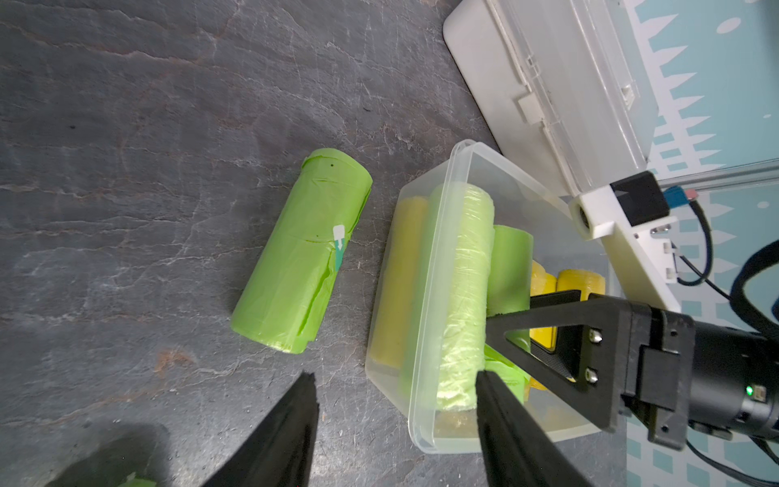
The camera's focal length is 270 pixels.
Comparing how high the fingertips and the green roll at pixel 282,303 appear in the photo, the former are lower.
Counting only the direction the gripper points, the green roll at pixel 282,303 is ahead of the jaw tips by 63 millimetres.
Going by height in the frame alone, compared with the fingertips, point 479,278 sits higher.
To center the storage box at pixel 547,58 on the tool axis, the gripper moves 154 millimetres right and 114 millimetres up.
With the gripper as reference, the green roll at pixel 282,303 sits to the left.
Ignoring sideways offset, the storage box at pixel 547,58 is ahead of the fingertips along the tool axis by 254 millimetres.
